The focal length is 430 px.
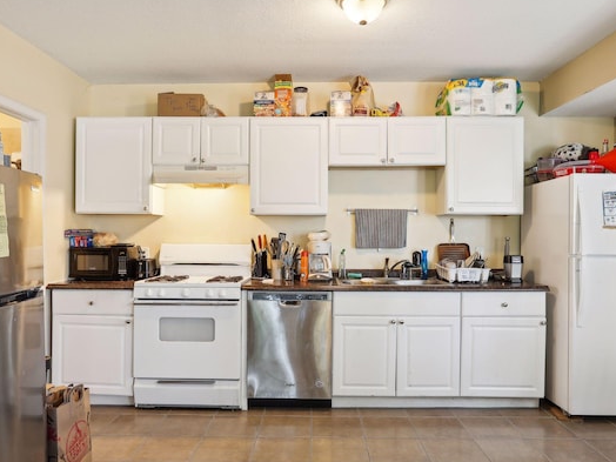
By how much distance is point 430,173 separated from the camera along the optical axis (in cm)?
356

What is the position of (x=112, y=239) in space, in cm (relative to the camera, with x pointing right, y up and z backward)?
(-158, -7, -347)

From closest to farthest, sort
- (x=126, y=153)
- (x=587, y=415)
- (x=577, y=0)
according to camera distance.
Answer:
1. (x=577, y=0)
2. (x=587, y=415)
3. (x=126, y=153)

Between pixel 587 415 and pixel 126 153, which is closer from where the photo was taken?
pixel 587 415

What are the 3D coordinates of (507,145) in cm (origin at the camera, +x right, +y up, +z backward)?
(150, 65, -322)

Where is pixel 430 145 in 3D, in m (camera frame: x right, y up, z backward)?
(0.93, 0.65, -3.25)

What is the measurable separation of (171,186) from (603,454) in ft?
11.5

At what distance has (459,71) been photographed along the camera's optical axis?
3.30 metres

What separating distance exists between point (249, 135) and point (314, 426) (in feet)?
6.94

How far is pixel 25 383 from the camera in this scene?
1609 mm

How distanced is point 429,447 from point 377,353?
0.67 m

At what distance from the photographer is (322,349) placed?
117 inches

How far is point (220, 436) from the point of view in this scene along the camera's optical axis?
8.56 feet

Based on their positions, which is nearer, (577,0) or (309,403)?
(577,0)

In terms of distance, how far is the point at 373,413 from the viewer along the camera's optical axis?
296 cm

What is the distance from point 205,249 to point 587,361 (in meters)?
2.86

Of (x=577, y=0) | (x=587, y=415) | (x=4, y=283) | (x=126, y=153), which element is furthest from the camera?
(x=126, y=153)

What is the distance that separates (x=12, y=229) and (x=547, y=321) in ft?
10.6

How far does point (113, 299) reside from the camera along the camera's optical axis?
301 centimetres

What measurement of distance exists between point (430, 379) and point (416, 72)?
7.52 feet

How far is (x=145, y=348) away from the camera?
2959 mm

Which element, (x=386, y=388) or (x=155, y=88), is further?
(x=155, y=88)

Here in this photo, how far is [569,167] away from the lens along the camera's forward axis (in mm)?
3002
